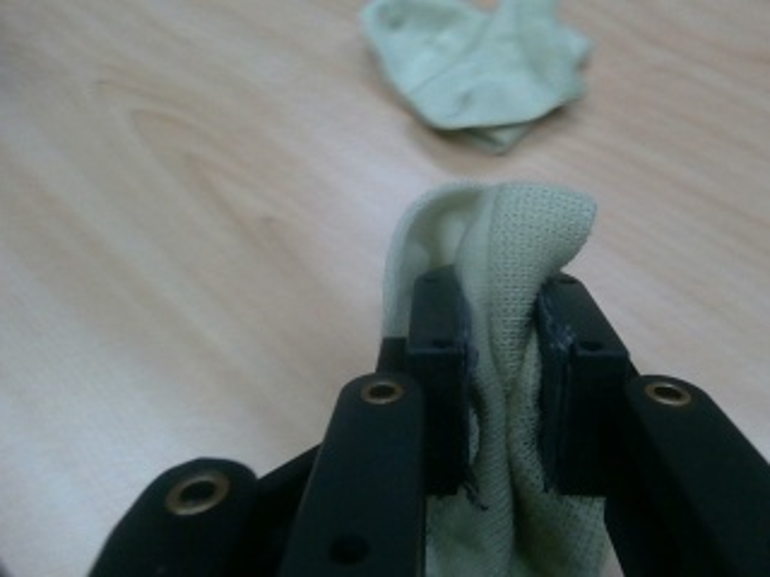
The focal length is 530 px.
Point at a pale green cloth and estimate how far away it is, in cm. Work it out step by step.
Pixel: (480, 66)
Edge pixels: (386, 75), (578, 75)
Apparent size = 578 - 386 = 192 px
Actual size ≈ 8.3 cm
Distance from the camera = focal length * actual size / apparent size = 530 * 8.3 / 192 = 22.9 cm
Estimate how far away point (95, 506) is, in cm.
15.1
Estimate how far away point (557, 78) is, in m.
0.22
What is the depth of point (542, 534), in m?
0.09
